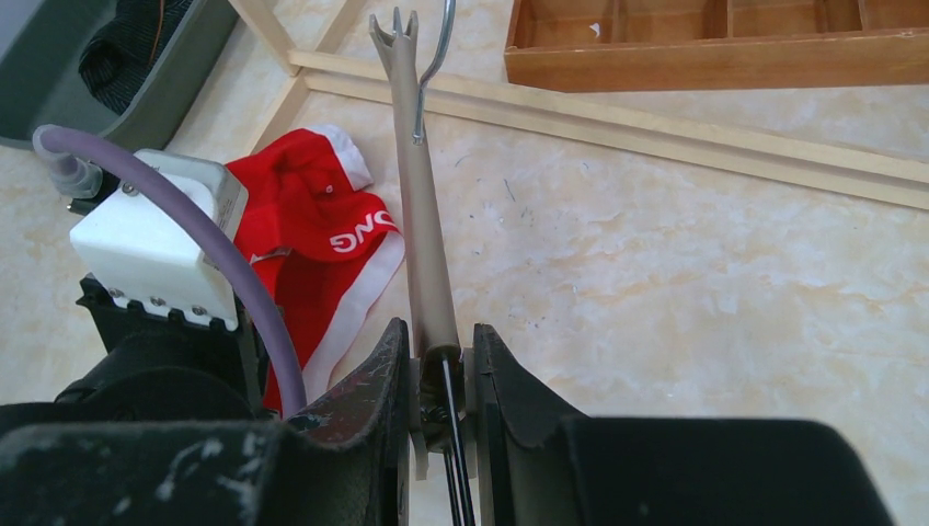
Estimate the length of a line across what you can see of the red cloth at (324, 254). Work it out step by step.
Real span: about 17.2 cm
Edges: (273, 142), (359, 328)
Apparent span = sqrt((359 - 273)^2 + (328 - 142)^2) = 205 px
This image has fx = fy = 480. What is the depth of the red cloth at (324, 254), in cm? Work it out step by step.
Depth = focal length * real span / apparent span = 480 * 17.2 / 205 = 40.3 cm
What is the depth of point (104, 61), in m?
0.565
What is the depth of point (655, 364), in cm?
32.4
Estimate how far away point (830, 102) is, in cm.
36.3
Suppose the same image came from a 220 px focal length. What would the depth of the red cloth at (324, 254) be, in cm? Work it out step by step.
Depth = focal length * real span / apparent span = 220 * 17.2 / 205 = 18.5 cm
